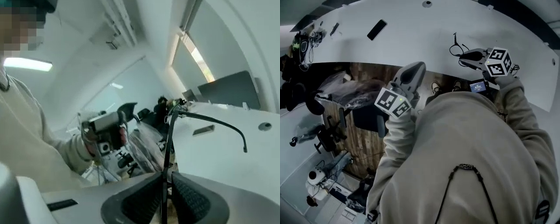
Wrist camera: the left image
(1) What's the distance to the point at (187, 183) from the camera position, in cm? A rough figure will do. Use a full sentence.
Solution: In this image, the depth of the point at (187, 183) is roughly 6 cm.
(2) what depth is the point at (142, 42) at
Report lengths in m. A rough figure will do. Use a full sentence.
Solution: The distance between the lens and the point at (142, 42) is 2.41 m.
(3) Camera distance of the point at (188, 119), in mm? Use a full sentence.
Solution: The point at (188, 119) is at a depth of 992 mm.
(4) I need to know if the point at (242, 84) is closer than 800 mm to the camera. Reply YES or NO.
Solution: YES.
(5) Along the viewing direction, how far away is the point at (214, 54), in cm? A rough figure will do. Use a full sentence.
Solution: The depth of the point at (214, 54) is 75 cm.
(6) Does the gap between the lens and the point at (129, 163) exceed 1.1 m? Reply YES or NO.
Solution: YES.
